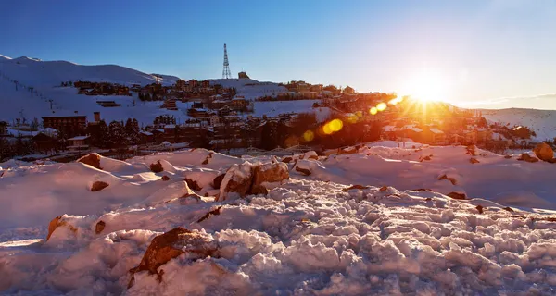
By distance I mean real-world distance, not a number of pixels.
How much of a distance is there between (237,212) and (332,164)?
27.0ft

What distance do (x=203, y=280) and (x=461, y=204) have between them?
18.4 ft

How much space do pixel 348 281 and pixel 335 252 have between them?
0.45 meters

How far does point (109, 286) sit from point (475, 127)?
59.7 meters

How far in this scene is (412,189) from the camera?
10570 millimetres

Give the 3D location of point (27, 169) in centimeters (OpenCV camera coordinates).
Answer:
(-686, 60, 962)

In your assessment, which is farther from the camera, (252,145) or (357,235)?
(252,145)

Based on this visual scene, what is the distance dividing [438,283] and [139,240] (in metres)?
3.15

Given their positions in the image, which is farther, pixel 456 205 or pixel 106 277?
pixel 456 205

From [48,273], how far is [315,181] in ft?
21.4

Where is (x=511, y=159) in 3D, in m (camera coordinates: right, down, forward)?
(8.26, 0.41, 12.40)

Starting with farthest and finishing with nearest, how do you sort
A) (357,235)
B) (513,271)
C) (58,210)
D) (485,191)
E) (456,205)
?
(485,191) > (58,210) > (456,205) > (357,235) > (513,271)

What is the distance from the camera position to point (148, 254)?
10.7 ft

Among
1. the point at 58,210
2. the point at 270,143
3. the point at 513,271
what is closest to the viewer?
the point at 513,271

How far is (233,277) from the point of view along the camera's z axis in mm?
3092

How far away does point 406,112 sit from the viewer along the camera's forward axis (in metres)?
75.0

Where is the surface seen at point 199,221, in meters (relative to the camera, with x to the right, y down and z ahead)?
(-1.08, 1.02, 4.86)

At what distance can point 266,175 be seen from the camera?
316 inches

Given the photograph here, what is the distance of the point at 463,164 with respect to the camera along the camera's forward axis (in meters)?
12.6

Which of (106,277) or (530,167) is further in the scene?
(530,167)

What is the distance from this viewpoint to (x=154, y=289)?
304 cm

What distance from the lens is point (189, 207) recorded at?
5.61 metres

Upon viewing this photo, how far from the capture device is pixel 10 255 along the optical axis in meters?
3.71
